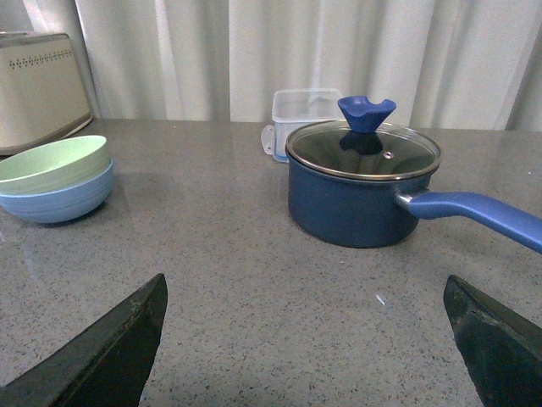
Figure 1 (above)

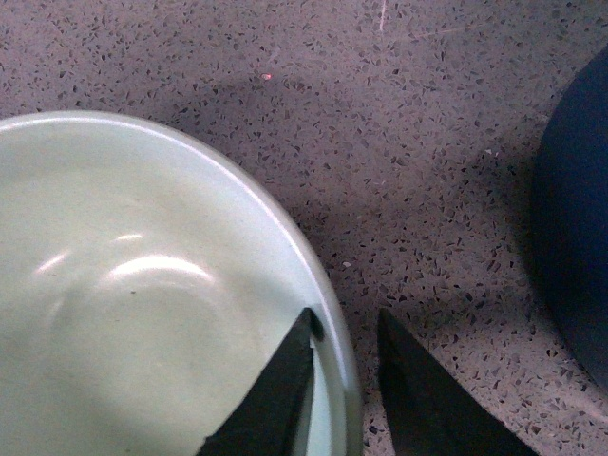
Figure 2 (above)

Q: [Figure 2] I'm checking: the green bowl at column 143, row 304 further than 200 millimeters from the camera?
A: No
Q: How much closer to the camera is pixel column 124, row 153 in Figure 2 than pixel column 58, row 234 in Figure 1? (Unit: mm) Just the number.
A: 295
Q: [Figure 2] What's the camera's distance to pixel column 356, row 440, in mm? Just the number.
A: 67
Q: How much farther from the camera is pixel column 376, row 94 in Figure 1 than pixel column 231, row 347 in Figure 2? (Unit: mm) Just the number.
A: 584
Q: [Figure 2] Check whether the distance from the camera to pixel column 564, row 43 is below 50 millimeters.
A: No
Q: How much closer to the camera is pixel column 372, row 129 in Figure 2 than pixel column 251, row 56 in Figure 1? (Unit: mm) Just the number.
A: 547
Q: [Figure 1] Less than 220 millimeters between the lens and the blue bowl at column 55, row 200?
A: No
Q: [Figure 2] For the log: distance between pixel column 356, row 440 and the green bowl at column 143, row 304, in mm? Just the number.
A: 85
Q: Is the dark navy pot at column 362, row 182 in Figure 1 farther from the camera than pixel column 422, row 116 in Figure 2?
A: Yes
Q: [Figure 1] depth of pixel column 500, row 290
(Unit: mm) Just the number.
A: 306
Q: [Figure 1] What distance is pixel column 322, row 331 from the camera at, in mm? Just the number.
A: 267
